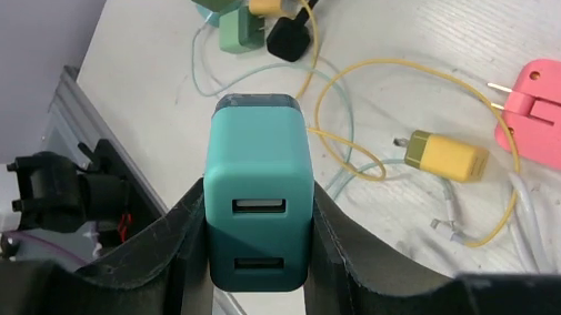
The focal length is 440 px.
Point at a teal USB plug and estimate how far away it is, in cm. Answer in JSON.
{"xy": [259, 180], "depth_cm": 10.4}
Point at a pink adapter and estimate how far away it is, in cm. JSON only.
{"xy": [558, 105], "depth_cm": 27.5}
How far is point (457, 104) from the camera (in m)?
0.331
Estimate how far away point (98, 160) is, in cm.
64.8
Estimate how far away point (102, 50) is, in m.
0.692
